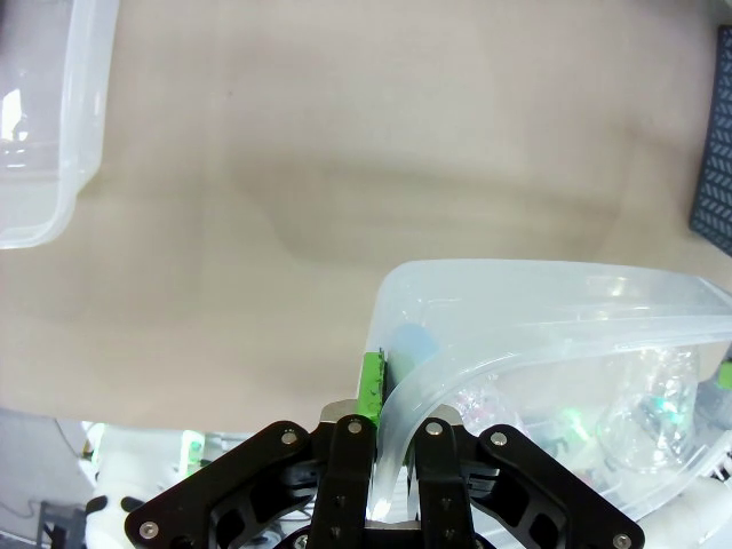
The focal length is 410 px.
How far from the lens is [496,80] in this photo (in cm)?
30.2

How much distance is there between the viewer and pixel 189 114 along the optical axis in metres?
0.273

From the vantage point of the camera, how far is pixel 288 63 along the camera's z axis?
0.271 metres

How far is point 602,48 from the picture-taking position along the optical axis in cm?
30.0

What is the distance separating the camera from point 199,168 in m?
0.293

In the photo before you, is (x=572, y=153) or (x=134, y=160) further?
(x=572, y=153)

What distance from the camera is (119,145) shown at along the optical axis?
0.270m

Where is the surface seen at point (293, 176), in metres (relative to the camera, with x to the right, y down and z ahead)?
(-0.056, -0.080, 0.311)

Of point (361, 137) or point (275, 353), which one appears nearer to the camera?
point (361, 137)

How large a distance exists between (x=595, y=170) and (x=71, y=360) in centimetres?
55.7

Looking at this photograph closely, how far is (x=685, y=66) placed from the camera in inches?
12.48

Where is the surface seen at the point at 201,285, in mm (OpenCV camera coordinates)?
(-140, 4, 335)

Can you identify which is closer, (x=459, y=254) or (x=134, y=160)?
(x=134, y=160)

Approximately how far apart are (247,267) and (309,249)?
54 millimetres

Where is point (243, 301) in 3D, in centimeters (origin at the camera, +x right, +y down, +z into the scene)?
(-10.7, 1.8, 35.0)

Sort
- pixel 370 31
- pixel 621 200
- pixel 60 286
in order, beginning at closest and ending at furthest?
1. pixel 370 31
2. pixel 60 286
3. pixel 621 200

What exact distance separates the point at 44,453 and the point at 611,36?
246.4 cm

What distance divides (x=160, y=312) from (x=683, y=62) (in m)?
0.599

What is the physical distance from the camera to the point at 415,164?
324 mm

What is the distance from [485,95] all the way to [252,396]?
1.162 feet

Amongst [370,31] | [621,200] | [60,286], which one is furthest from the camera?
[621,200]

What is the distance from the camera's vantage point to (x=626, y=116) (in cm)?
33.4

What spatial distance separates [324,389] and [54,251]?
0.962 ft
